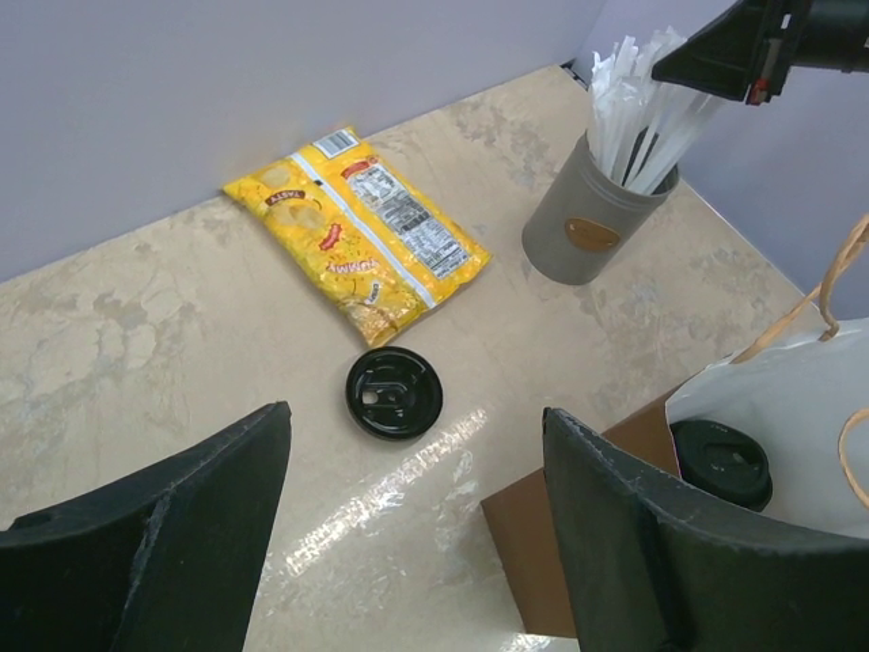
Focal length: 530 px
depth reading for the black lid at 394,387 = 49.3 centimetres
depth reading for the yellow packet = 54.3 centimetres
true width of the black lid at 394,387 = 8.7 centimetres
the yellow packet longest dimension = 22.3 centimetres
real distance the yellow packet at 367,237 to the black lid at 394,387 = 16.0 centimetres
